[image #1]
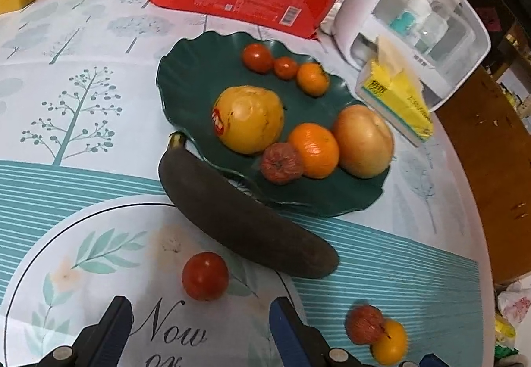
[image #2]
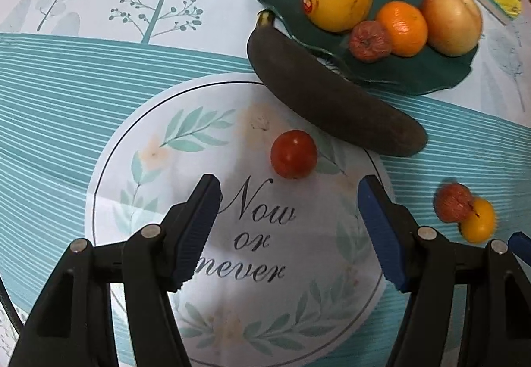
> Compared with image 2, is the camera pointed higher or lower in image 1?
higher
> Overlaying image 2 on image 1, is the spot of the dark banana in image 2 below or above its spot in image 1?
above
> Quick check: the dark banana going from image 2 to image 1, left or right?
left
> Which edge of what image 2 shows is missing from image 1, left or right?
left
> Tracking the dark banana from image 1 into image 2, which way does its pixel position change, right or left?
right
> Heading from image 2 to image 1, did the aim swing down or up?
up
